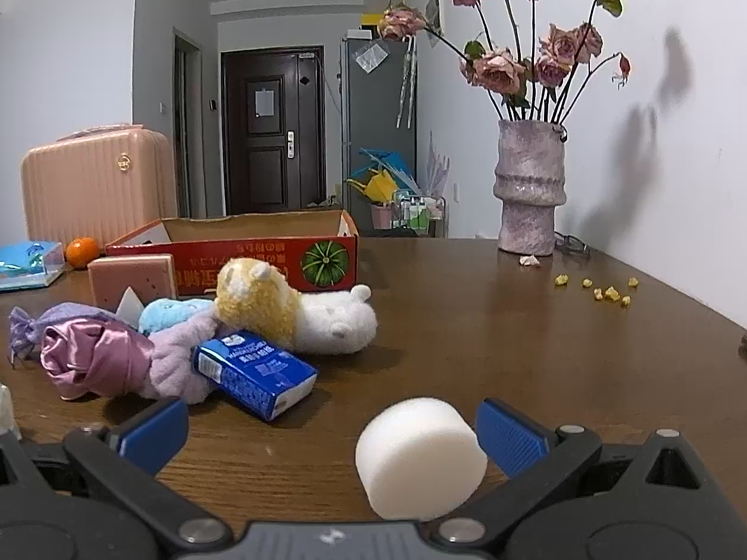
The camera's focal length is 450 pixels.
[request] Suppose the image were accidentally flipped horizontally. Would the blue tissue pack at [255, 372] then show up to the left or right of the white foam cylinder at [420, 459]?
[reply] right
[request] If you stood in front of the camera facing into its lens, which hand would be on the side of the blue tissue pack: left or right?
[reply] right
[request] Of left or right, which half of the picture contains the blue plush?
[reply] left
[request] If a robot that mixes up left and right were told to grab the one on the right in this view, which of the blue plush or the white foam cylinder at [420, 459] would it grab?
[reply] the blue plush
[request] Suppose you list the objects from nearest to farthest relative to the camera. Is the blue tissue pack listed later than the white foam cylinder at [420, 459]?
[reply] yes
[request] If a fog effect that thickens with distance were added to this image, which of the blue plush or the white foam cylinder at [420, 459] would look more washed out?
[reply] the blue plush
